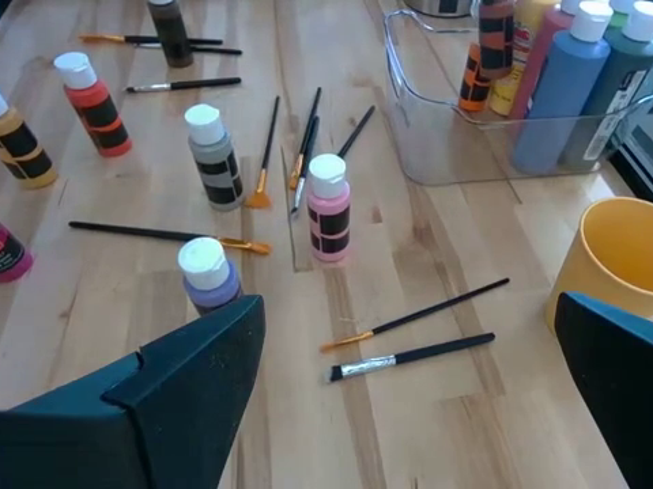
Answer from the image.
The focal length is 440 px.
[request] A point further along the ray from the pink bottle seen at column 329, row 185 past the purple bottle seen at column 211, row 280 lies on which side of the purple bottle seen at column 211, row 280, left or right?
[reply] Left.
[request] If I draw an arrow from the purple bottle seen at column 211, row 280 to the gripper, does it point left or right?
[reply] Right.
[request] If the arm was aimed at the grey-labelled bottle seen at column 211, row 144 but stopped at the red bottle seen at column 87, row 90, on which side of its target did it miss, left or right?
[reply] Left.
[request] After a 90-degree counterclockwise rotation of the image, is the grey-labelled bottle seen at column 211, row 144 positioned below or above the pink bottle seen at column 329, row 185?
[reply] Below.
